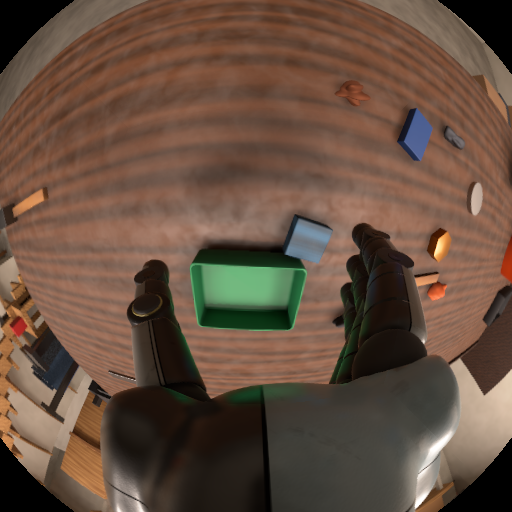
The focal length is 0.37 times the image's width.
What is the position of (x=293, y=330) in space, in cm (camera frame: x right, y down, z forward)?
(8.4, 16.7, 39.6)

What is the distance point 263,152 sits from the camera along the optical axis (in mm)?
242

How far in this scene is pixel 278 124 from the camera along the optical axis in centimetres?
22.3

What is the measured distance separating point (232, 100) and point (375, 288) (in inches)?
11.23

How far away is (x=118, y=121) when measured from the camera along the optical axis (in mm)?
198

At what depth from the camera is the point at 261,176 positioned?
10.14 inches

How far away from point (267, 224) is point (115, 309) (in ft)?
1.369

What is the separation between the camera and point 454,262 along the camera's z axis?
340 millimetres

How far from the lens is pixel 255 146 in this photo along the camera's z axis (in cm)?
23.8

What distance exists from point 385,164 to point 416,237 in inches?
7.14

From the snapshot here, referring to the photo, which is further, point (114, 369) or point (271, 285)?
point (114, 369)

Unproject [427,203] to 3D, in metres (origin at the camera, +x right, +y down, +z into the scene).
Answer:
(0.361, -0.110, 0.270)

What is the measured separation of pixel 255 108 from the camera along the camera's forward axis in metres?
0.212

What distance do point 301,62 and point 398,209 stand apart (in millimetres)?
306

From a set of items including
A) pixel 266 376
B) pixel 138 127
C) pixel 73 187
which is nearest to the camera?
pixel 138 127

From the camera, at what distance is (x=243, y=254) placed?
0.290 m

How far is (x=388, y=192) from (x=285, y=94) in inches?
9.31

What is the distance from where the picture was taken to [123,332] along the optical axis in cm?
40.4

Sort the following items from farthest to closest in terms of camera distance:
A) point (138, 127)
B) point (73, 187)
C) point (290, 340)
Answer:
point (290, 340) → point (73, 187) → point (138, 127)

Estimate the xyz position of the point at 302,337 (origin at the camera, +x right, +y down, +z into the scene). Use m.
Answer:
(0.110, 0.193, 0.409)

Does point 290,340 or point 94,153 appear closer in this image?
point 94,153

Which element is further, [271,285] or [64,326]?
[64,326]

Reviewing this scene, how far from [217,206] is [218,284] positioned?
13.9cm
